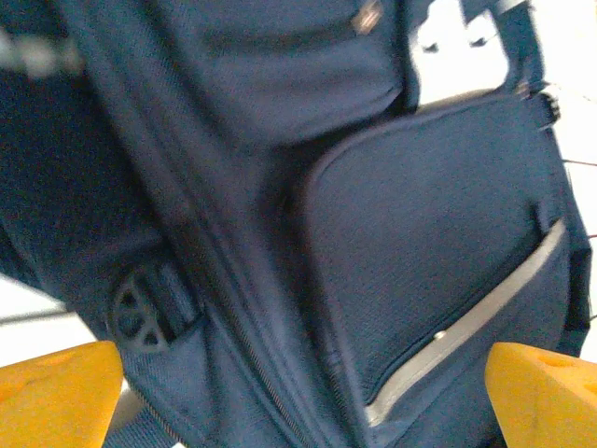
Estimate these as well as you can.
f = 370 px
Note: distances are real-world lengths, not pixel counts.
The distance from the point at [274, 349] to the point at [406, 231] is 89 millimeters.
Along the camera's viewing axis, the point at [274, 349] is 133 millimeters out.
In terms of distance to the camera, between the point at [538, 431] and the point at [406, 231] the larger belongs to the point at [406, 231].
